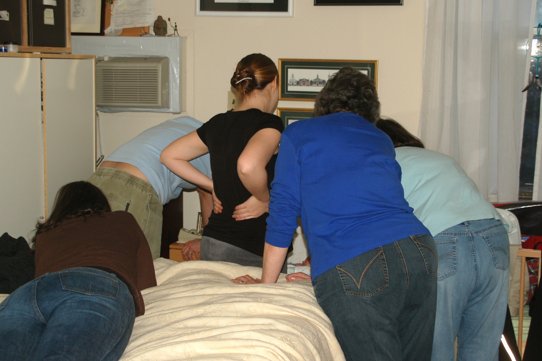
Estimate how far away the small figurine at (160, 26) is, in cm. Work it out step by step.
Edge pixels: (160, 15), (160, 35)
Physical span ≈ 10.7 cm
Span in pixels = 35 - 15 = 20 px
Focal length ≈ 690 px
Distance = focal length * physical span / span in pixels = 690 * 10.7 / 20 = 369.1 cm
